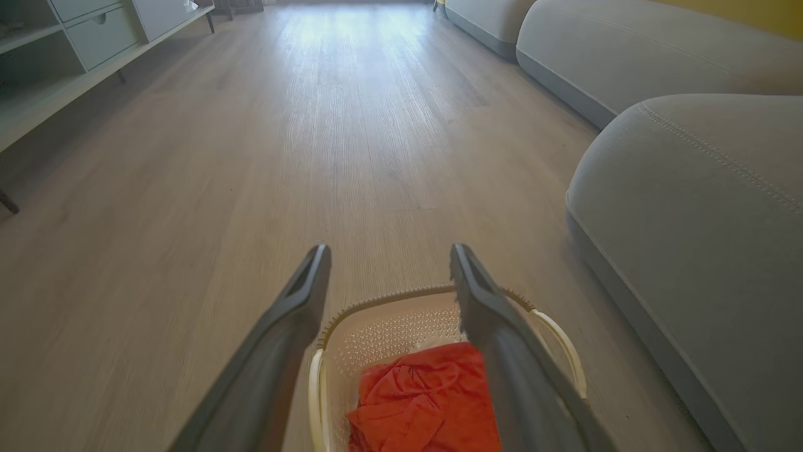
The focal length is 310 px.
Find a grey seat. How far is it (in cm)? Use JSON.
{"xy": [684, 206], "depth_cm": 39.7}
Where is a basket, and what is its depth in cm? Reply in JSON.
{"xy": [377, 330], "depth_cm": 44.7}
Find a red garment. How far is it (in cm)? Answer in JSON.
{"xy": [425, 410], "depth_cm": 40.8}
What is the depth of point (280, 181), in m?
0.848
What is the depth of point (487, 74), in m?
1.472
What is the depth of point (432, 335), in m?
0.485
